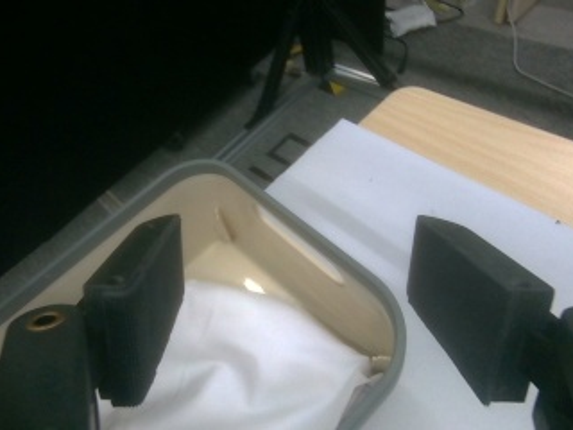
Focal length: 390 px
I'd like to know which is nearer the camera: the surface at (110, 85) or the surface at (248, 172).
=> The surface at (110, 85), by the look of it.
If you measured from the camera, would the surface at (197, 396) or the surface at (538, 266) be closer?
=> The closer one is the surface at (197, 396).
Depth reading at the surface at (527, 85)? (in m)
=> The surface at (527, 85) sits about 1.27m away.
How far away does the surface at (242, 104) sit from the point where this was shot? (in m)
=> 1.49m from the camera.
